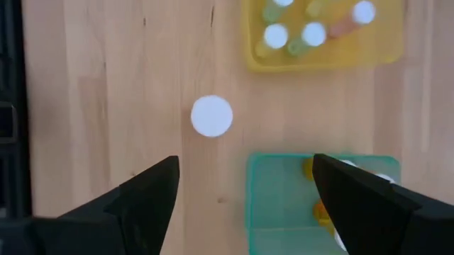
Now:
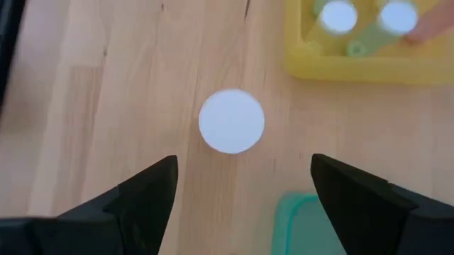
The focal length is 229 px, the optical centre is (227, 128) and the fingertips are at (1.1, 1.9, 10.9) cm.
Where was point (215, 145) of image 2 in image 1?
[204, 134]
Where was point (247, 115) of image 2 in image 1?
[221, 111]
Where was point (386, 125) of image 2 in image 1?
[317, 99]
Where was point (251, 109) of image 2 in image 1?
[223, 109]
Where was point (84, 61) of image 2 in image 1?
[89, 73]
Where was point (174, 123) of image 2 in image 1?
[169, 115]
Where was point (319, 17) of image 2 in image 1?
[264, 36]
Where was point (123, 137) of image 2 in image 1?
[133, 129]
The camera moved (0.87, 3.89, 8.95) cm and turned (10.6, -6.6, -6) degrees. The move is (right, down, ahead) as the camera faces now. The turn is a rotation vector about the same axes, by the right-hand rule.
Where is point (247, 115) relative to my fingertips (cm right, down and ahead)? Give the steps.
In image 1: (221, 111)
Lens distortion: small
Without the rotation = (221, 111) rotated by (-10.6, 6.6, 6) degrees = (247, 154)
Disparity in y = 154 - 115 = 39 px
Pixels from centre = 154 - 128 = 26 px
Depth = (focal length × move down - pixels from centre × move ahead) / disparity = (229 × 3.89 - 26 × 8.95) / 39 = (890.81 - 232.7) / 39 = 658.11 / 39 = 16.9 cm
Right of the camera = (x - centre x) × depth / focal length = (247 - 227) × 16.9 / 229 = 1.5 cm
Down from the camera = (y - centre y) × depth / focal length = (115 - 128) × 16.9 / 229 = -1.0 cm
From the fingertips = (right, down, depth) - fingertips = (1.5, -1.0, 16.9) - (1.1, 1.9, 10.9) = (0.4, -2.9, 6.0) cm
Is that point where the fingertips would close? no
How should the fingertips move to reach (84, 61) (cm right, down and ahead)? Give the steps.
In image 1: (89, 73)
Lens distortion: small
Without the rotation = (89, 73) rotated by (-10.6, 6.6, 6) degrees = (130, 107)
Disparity in x = 130 - 84 = 46 px
Pixels from centre = 130 - 227 = -97 px
Depth = (focal length × move right - pixels from centre × move ahead) / disparity = (229 × 0.87 - (-97) × 8.95) / 46 = (199.23 - (-868.15)) / 46 = 1067.38 / 46 = 23.2 cm
Right of the camera ≈ -14.6 cm
Down from the camera ≈ -6.8 cm
From the fingertips = (right, down, depth) - fingertips = (-14.6, -6.8, 23.2) - (1.1, 1.9, 10.9) = (-15.7, -8.7, 12.3) cm
Is that point where the fingertips would close? no
